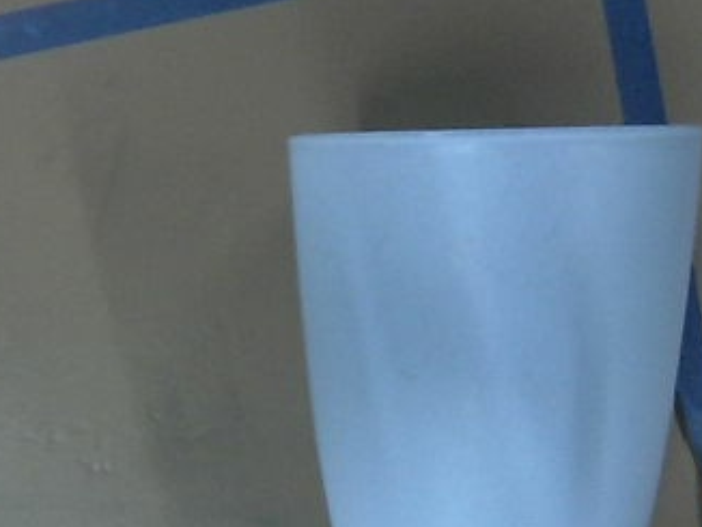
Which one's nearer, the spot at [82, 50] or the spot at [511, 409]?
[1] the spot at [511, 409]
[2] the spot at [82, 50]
[1] the spot at [511, 409]
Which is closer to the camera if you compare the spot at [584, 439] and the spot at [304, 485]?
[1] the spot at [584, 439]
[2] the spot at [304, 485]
[1] the spot at [584, 439]
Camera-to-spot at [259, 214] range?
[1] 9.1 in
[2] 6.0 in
[1] 9.1 in
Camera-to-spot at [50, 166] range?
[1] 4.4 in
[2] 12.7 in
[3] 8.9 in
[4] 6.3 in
[3] 8.9 in
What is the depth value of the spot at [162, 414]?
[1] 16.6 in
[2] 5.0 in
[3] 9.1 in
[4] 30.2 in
[3] 9.1 in
